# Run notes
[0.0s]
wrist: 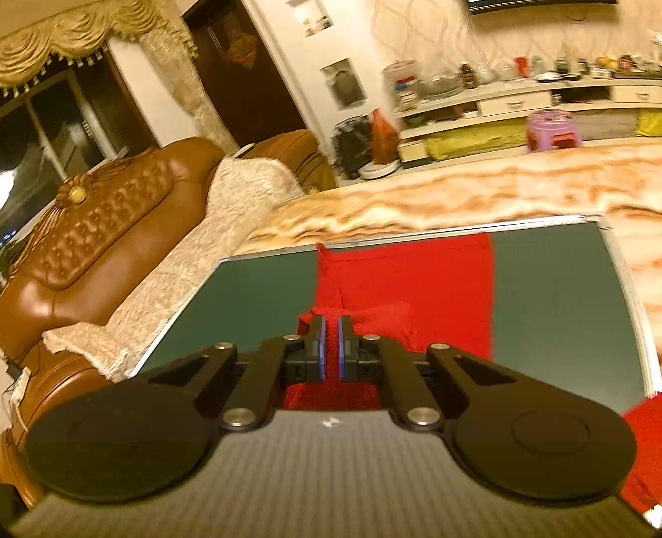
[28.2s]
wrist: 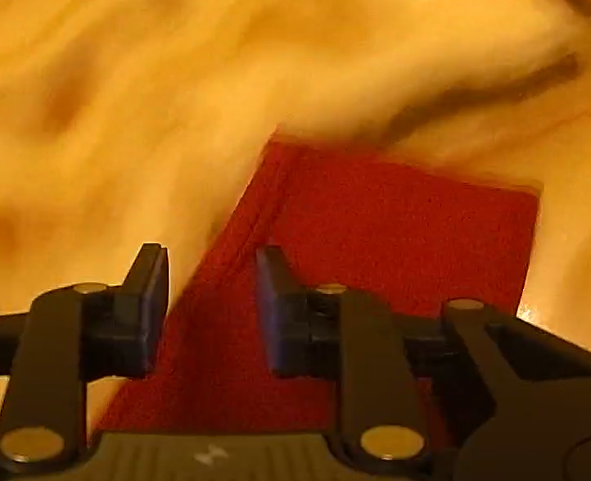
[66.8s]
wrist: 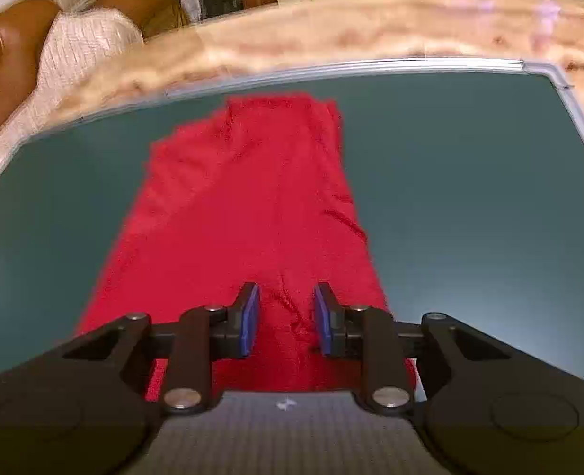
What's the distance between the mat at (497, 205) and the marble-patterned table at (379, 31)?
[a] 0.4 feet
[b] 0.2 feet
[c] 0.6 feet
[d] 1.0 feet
d
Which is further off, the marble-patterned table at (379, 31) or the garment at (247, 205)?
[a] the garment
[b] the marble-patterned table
b
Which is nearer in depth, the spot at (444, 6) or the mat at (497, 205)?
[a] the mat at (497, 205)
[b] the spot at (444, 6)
a
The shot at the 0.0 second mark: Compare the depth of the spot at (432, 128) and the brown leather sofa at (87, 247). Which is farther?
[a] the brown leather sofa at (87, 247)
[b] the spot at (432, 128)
b
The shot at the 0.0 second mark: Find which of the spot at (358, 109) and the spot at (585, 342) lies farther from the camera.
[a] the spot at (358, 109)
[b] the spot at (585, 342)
a
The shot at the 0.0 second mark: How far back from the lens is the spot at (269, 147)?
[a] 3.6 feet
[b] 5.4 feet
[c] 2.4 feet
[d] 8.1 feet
b
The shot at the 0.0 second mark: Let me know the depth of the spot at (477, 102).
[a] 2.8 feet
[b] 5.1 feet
b
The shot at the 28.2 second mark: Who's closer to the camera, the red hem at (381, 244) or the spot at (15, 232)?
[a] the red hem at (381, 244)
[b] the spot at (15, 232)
a
